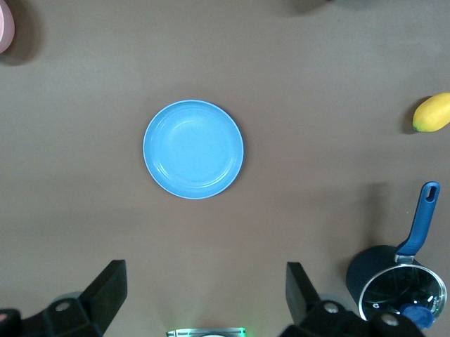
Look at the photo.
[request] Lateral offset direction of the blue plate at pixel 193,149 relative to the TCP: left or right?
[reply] left
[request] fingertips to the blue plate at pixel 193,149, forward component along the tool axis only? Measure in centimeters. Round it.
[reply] 40
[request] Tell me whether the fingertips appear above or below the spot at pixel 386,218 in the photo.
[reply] below
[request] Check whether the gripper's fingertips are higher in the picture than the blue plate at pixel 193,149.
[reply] no
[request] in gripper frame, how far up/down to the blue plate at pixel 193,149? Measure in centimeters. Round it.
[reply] up by 6
